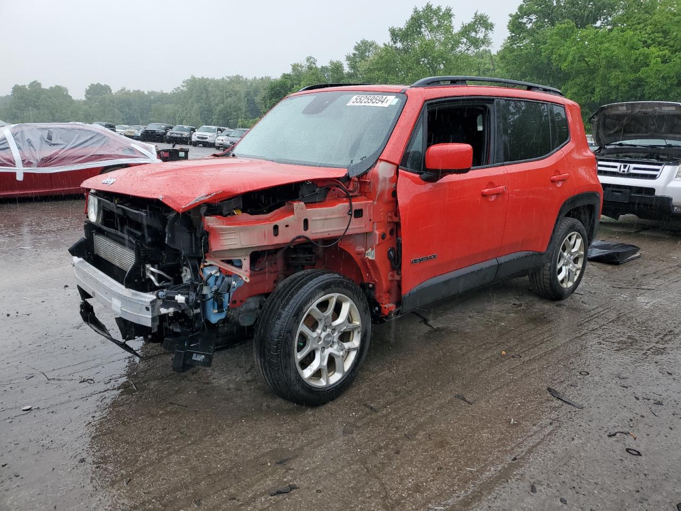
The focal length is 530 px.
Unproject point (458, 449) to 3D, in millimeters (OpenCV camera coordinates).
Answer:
(652, 1074, 2945)

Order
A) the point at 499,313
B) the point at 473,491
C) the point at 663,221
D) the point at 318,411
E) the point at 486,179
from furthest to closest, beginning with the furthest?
1. the point at 663,221
2. the point at 499,313
3. the point at 486,179
4. the point at 318,411
5. the point at 473,491

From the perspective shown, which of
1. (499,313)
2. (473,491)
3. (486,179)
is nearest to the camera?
(473,491)

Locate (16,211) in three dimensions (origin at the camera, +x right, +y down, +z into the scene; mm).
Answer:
(-6109, -828, 10039)

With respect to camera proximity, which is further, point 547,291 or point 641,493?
point 547,291

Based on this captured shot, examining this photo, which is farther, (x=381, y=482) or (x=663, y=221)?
(x=663, y=221)

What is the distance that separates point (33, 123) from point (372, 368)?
10.6m

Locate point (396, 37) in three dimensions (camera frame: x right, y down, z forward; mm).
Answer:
(6884, -26721, 65250)

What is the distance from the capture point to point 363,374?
3.79m

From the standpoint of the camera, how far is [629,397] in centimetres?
356

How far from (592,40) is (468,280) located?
4016cm

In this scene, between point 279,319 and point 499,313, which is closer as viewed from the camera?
point 279,319

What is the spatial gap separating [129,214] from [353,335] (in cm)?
158

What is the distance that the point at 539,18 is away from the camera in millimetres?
53500

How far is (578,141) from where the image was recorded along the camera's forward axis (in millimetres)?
5246

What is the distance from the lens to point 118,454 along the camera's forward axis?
2.87 meters

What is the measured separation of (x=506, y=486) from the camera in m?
2.64

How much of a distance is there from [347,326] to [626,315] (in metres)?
3.19

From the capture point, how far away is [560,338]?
178 inches

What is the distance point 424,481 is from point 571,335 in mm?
2520

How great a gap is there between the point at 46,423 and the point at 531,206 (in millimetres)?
3972

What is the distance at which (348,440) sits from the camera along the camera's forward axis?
300 centimetres

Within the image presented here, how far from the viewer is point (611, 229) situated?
946cm
